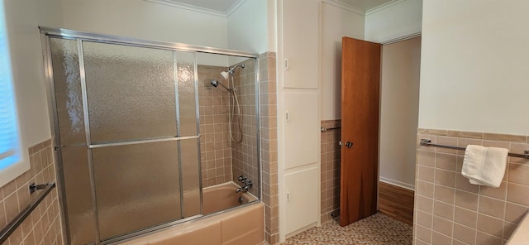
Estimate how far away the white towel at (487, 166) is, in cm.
119.0
